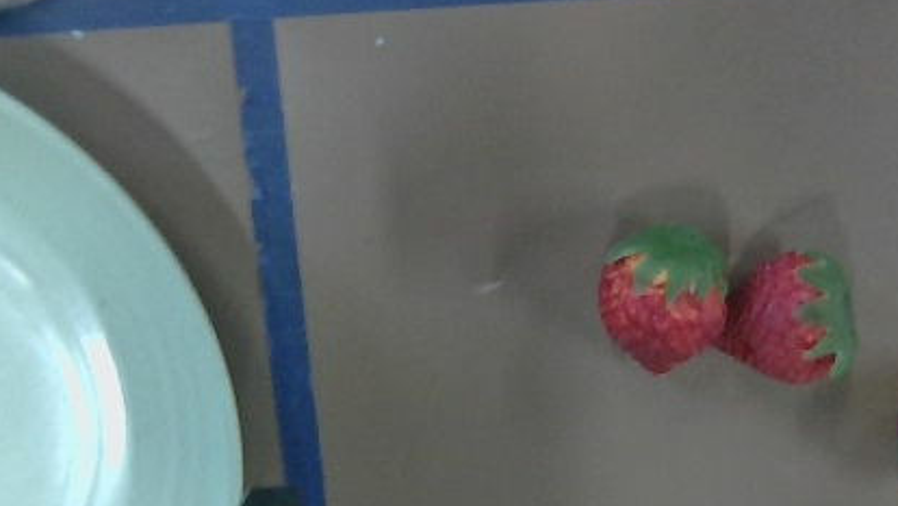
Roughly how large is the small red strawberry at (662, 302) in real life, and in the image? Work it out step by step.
Real size ≈ 3.5 cm
Opposite edges: (662, 226), (662, 372)
Size in the image = 372 - 226 = 146 px
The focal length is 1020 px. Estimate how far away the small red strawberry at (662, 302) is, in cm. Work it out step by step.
Depth = focal length * real size / size in the image = 1020 * 3.5 / 146 = 24.5 cm
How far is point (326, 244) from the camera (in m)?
0.246
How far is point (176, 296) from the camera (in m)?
0.224
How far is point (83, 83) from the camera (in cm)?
22.9
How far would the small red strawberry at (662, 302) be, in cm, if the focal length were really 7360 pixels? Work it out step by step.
Depth = focal length * real size / size in the image = 7360 * 3.5 / 146 = 176.4 cm
